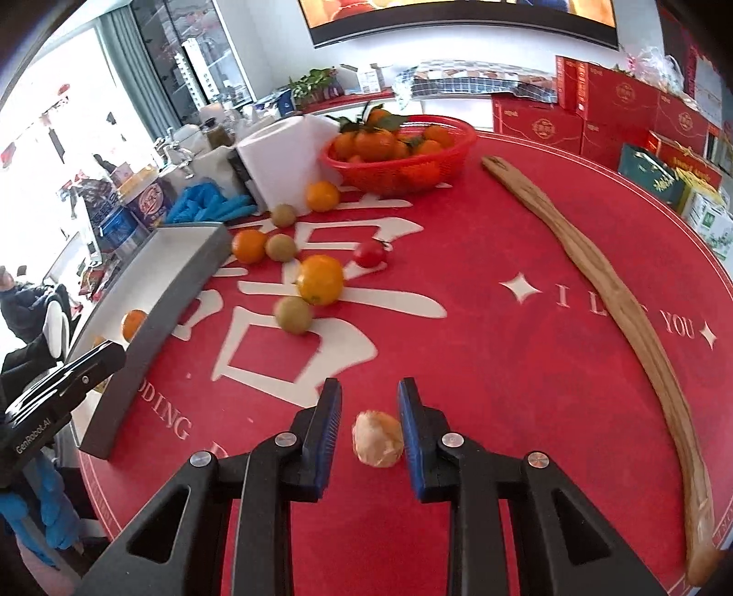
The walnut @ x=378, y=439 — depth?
About 10.9 cm.
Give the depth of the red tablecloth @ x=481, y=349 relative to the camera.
15.3 cm, roughly.
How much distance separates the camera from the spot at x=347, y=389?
Close to 15.9 cm.
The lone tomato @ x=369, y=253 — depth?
It's 20.0 cm away.
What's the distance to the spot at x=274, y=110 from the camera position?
It's about 126.3 cm away.
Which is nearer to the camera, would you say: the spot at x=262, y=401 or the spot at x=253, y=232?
the spot at x=262, y=401
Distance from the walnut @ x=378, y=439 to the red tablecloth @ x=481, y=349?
Just about 8.1 cm.
